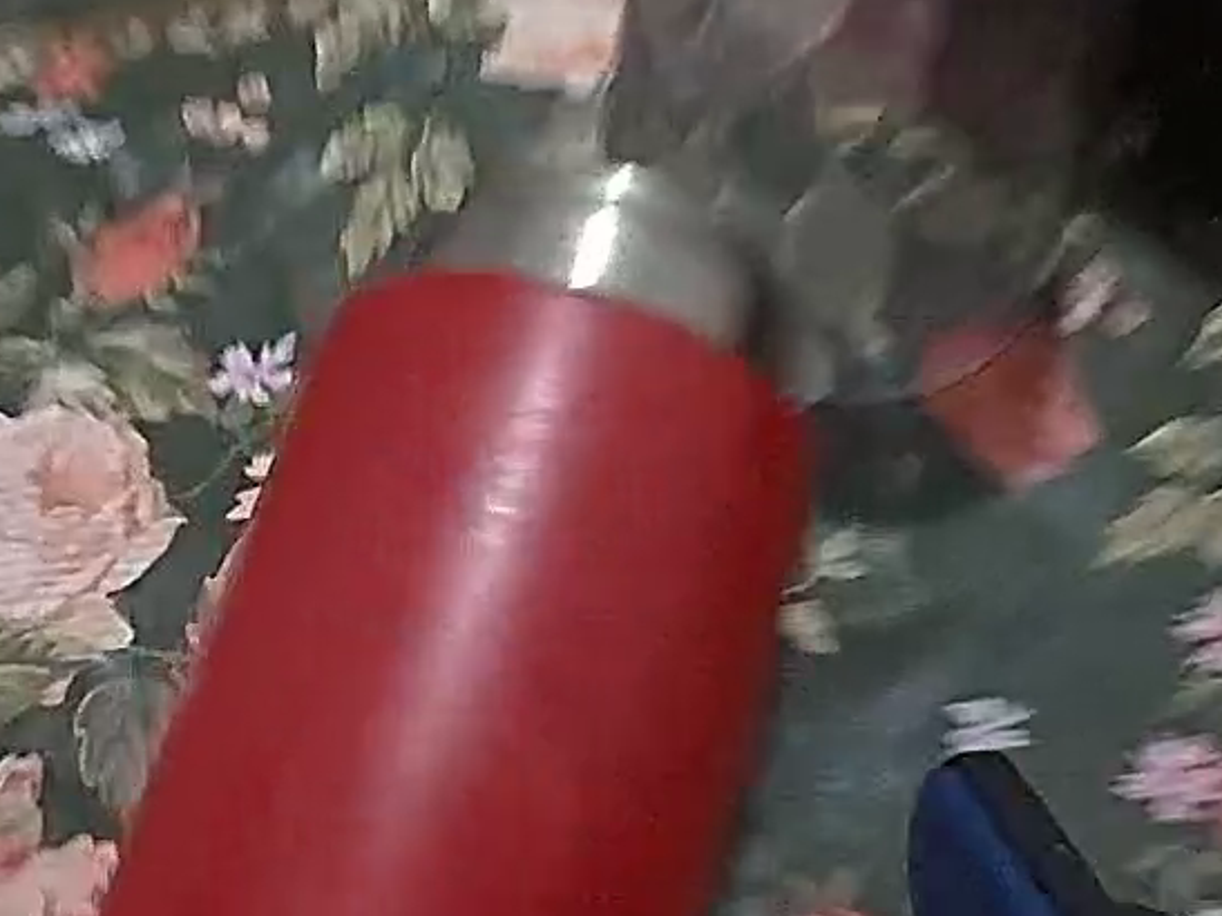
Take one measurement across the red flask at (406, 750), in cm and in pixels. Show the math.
True size ≈ 5.8 cm
Edges: (191, 679), (725, 857)
Apparent size = √((725 - 191)² + (857 - 679)²) = 563 px
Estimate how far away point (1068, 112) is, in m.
0.15
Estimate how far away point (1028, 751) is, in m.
0.17
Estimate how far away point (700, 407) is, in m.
0.14
